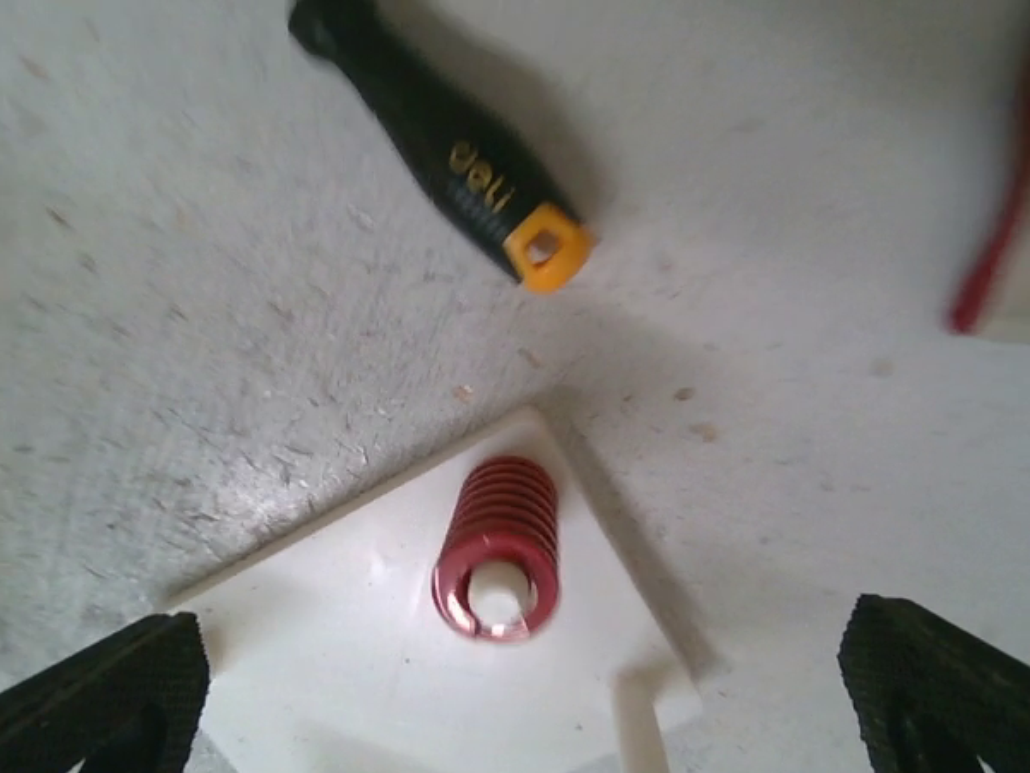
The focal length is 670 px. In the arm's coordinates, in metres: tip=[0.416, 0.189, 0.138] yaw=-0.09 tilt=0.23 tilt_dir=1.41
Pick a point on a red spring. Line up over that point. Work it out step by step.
Red spring: pixel (504, 515)
Where the gripper would land: (511, 425)
Offset right in the picture ≈ -0.001 m
Offset up in the picture ≈ -0.007 m
Picture right, in the arm's axes = (cos(yaw), sin(yaw)) = (cos(-0.09), sin(-0.09)) = (0.996, -0.090)
Picture up, in the arm's axes = (-sin(yaw), cos(yaw)) = (0.090, 0.996)
Move = offset right * picture right + offset up * picture up = -0.001 * (0.996, -0.090) + (-0.007) * (0.090, 0.996) = (-0.002, -0.007) m
Goal = tip + move = (0.416, 0.189) + (-0.002, -0.007) = (0.414, 0.182) m
Length of the move = sqrt((-0.002)^2 + (-0.007)^2) = 0.007 m
Already lined up (within 0.02 m)? 0.007 < 0.02, so yes
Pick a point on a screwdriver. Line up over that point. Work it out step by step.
Screwdriver: pixel (470, 163)
Where the gripper would land: (511, 425)
Offset right in the picture ≈ -0.009 m
Offset up in the picture ≈ 0.075 m
Picture right, in the arm's axes = (cos(yaw), sin(yaw)) = (cos(-0.09), sin(-0.09)) = (0.996, -0.090)
Picture up, in the arm's axes = (-sin(yaw), cos(yaw)) = (0.090, 0.996)
Move = offset right * picture right + offset up * picture up = -0.009 * (0.996, -0.090) + 0.075 * (0.090, 0.996) = (-0.002, 0.076) m
Goal = tip + move = (0.416, 0.189) + (-0.002, 0.076) = (0.414, 0.265) m
Length of the move = sqrt((-0.002)^2 + 0.076^2) = 0.076 m
Already lined up (within 0.02 m)? 0.076 >= 0.02, so no
